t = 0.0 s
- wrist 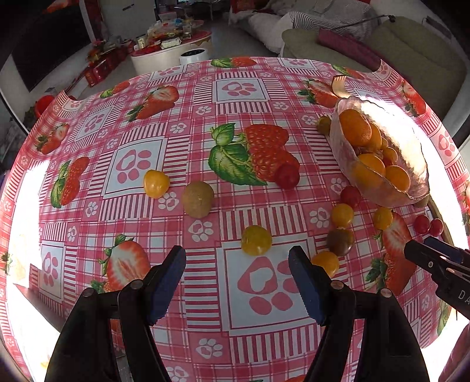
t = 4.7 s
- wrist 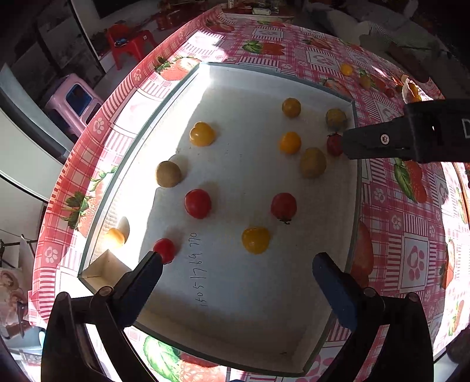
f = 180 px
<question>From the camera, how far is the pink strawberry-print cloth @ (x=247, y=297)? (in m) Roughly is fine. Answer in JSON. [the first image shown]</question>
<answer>{"estimate_m": 0.11}</answer>
